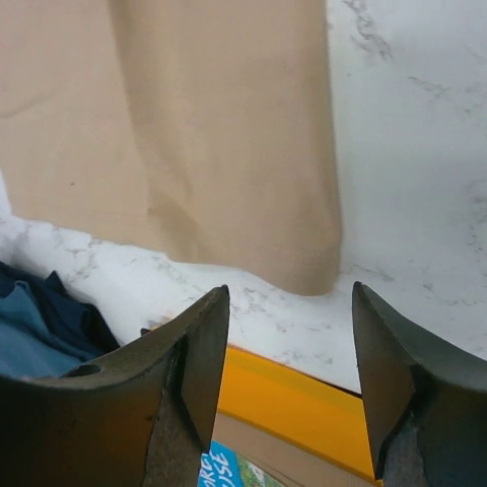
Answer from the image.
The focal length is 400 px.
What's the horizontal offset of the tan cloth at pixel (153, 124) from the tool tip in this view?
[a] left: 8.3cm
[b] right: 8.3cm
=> [a] left: 8.3cm
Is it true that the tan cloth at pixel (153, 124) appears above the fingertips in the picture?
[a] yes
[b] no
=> [a] yes
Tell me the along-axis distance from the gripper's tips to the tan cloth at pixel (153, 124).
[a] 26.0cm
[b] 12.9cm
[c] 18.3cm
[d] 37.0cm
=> [b] 12.9cm
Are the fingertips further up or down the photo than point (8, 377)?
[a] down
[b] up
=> [b] up
